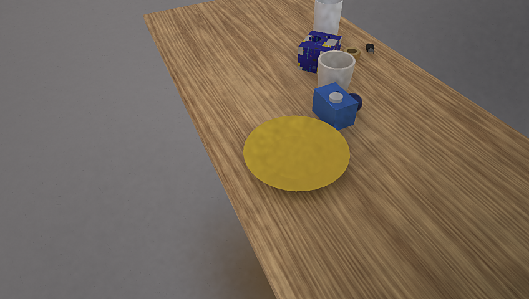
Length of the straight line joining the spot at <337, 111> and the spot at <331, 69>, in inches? 4
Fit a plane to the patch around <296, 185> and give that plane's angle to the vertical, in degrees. 63
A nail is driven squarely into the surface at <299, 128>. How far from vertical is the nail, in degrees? 26
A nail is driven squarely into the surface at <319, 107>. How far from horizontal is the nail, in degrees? 0
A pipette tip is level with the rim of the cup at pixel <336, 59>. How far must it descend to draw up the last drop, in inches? 3
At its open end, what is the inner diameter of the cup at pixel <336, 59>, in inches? 3
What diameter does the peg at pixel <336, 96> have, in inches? 1
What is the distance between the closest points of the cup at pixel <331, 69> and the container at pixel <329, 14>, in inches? 7
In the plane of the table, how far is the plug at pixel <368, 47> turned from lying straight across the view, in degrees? 84
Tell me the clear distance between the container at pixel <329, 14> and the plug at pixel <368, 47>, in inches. 3
